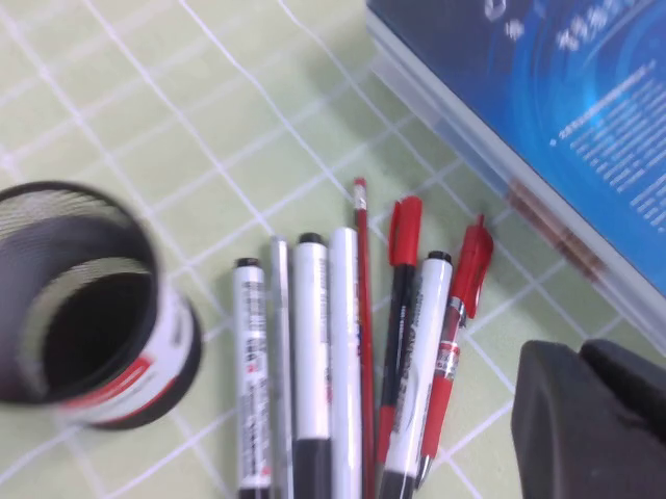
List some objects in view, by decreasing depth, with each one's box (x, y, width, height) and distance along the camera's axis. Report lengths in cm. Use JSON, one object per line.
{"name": "red pencil", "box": [354, 178, 21, 321], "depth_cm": 35.4}
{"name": "silver pen", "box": [271, 236, 23, 263], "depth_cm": 34.3}
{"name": "red pen", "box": [377, 196, 45, 268], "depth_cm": 34.2}
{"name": "red pen", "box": [416, 215, 77, 274], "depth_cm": 33.8}
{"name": "white marker", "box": [233, 258, 39, 241], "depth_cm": 32.5}
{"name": "black mesh pen holder", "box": [0, 182, 202, 246], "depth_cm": 32.3}
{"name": "white marker", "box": [329, 228, 33, 271], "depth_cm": 30.0}
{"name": "white marker", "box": [292, 233, 40, 266], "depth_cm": 29.8}
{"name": "blue book", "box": [368, 0, 298, 338], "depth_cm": 29.8}
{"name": "white marker", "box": [380, 252, 73, 247], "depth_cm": 29.0}

